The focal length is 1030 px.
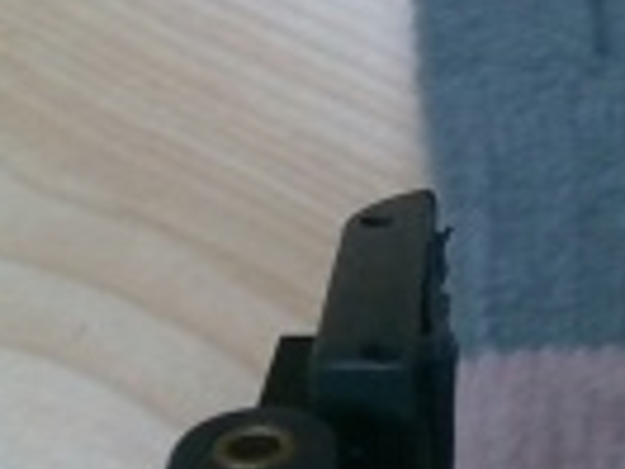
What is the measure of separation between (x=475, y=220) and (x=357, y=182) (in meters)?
0.021

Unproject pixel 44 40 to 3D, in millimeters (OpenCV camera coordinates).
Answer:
(-47, -35, 190)

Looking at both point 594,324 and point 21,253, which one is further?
point 21,253

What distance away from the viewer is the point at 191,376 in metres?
0.170

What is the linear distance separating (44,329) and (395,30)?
0.076 m

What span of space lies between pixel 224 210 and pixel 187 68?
2.7cm

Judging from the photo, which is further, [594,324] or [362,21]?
[362,21]

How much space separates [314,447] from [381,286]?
0.018 meters

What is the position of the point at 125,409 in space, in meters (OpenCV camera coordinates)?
(-0.029, 0.028, 0.171)

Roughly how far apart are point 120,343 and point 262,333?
2.4cm

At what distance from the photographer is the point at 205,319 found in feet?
0.563

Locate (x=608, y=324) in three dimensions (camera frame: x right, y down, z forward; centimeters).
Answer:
(4.6, 1.4, 15.4)

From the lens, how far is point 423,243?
0.302 feet

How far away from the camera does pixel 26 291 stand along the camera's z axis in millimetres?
180

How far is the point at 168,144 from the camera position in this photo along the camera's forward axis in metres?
0.180

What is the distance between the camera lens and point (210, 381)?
169mm

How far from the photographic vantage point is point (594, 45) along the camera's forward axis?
6.42 inches

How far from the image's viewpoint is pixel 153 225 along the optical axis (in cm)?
17.7

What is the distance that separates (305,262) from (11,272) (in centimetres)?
5.0

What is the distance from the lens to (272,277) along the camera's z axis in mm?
170
